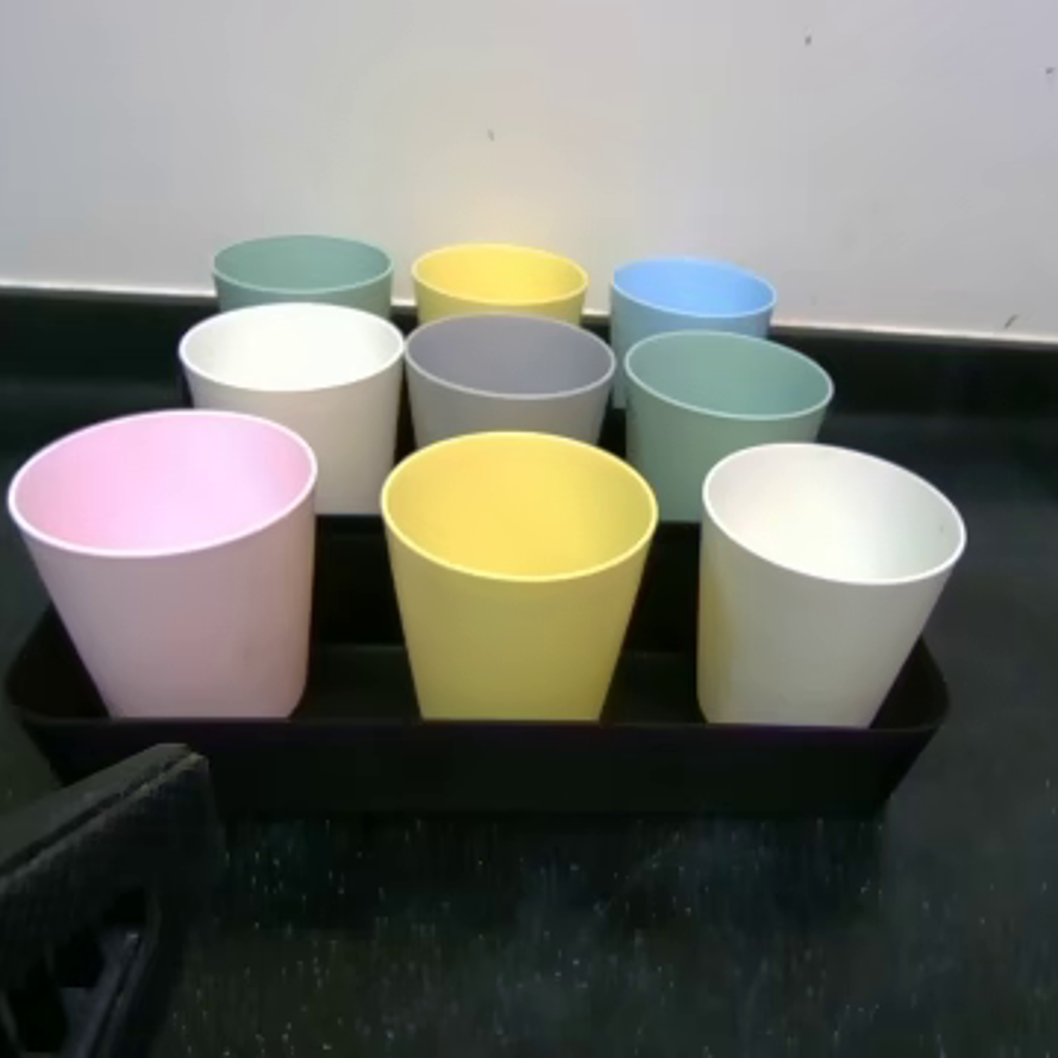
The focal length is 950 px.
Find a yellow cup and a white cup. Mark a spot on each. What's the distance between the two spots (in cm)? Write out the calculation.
Yellow cup: pixel (515, 509), depth ~ 31.1 cm
White cup: pixel (830, 527), depth ~ 32.9 cm
Offset across the image ~ 10.7 cm
Depth offset = 32.9 - 31.1 = 1.8 cm
Distance = sqrt(offset across the image**2 + depth offset**2) = sqrt(10.7**2 + 1.8**2) = 10.9 cm
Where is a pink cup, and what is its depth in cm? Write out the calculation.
Pixel: (163, 501)
Opposite edges: (163, 412), (163, 715)
Span in pixels = 715 - 412 = 303 px
Actual span ~ 9.4 cm
Distance from the camera = focal length * actual span / span in pixels = 950 * 9.4 / 303 = 29.5 cm
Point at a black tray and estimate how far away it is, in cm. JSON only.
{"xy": [354, 759], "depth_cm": 26.6}
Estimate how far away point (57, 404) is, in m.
0.479
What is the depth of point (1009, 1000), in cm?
25.3
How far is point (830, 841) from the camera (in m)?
0.293
